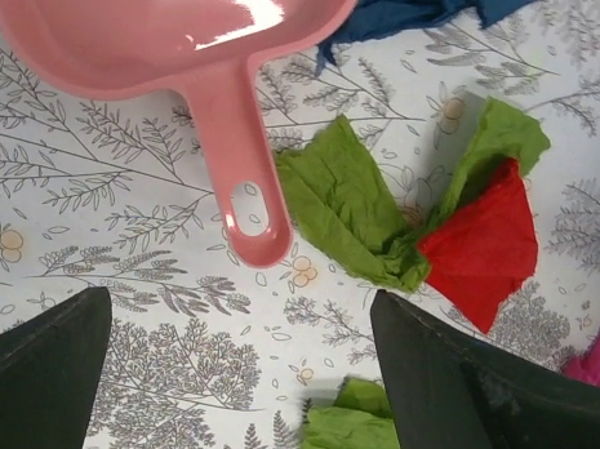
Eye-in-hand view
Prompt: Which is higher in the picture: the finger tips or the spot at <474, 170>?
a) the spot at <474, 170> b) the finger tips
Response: a

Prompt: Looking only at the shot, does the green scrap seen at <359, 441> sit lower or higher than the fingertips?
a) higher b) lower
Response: b

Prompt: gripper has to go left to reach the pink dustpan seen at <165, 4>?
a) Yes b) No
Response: a

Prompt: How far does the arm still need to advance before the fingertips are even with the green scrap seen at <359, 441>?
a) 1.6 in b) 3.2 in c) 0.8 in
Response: c

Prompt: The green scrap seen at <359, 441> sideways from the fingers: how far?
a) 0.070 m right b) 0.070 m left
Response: a

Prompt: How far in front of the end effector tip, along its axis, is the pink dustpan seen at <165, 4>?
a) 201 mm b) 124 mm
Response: b

